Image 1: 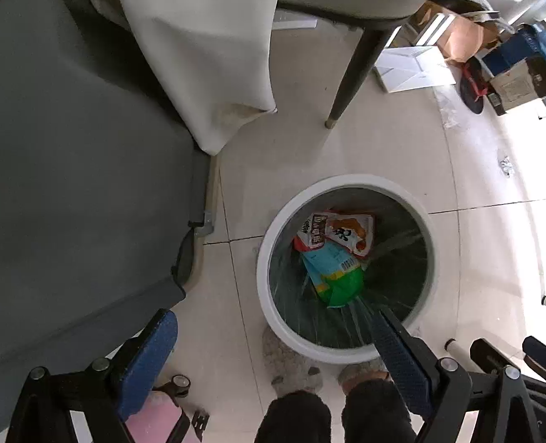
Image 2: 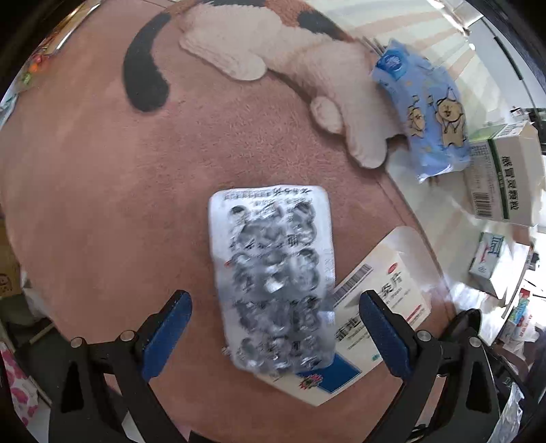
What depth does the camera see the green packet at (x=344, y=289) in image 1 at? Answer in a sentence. Judging by eye, the green packet at (x=344, y=289) in image 1 is 409 mm from the camera.
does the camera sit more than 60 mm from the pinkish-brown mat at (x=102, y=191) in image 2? yes
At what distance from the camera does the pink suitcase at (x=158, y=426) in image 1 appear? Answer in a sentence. The depth at the pink suitcase at (x=158, y=426) in image 1 is 380 mm.
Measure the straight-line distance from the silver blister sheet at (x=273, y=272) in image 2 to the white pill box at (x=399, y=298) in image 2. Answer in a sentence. From the silver blister sheet at (x=273, y=272) in image 2 to the white pill box at (x=399, y=298) in image 2 it is 102 mm.
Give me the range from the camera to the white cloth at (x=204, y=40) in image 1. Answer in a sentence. The depth at the white cloth at (x=204, y=40) in image 1 is 186 mm.
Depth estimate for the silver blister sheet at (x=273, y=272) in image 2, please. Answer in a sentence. The camera sees the silver blister sheet at (x=273, y=272) in image 2 at a depth of 121 mm.
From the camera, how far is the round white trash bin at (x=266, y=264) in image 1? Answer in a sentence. The round white trash bin at (x=266, y=264) in image 1 lies at roughly 288 mm from the camera.
